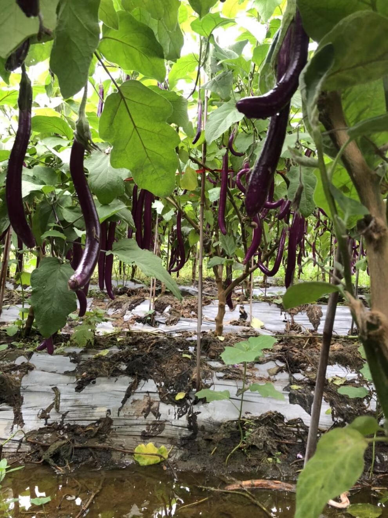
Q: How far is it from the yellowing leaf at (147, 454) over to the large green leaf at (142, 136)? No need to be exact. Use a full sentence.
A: Between the yellowing leaf at (147, 454) and the large green leaf at (142, 136), the distance is 42 inches.
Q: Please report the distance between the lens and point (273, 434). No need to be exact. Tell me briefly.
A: The camera depth at point (273, 434) is 66 inches.
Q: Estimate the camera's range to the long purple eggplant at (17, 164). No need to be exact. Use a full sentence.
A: Relative to the camera, the long purple eggplant at (17, 164) sits at a depth of 29 inches.
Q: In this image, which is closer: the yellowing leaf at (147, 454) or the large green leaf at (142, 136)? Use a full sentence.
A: Comparing the yellowing leaf at (147, 454) and the large green leaf at (142, 136), the smaller distance from the camera belongs to the large green leaf.
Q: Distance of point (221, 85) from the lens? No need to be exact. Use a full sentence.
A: The estimated depth of point (221, 85) from the camera is 63 inches.
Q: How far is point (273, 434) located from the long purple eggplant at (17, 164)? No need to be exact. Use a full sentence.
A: Measured in 3D, the distance from point (273, 434) to the long purple eggplant at (17, 164) is 51 inches.
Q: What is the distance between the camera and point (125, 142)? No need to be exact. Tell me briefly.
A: Point (125, 142) is at a depth of 37 inches.
